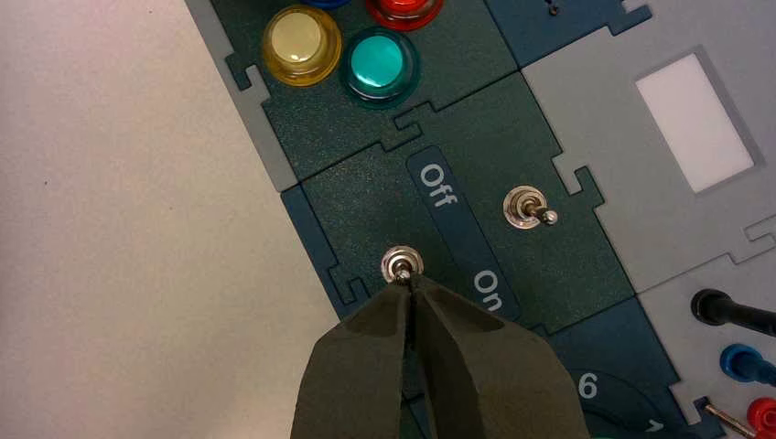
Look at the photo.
If the twin silver toggle drifted to the right in the image and the bottom switch didn't move, would the two get closer horizontally? no
To bring the twin silver toggle toward the bottom switch, should the gripper drag it rightward in the image? no
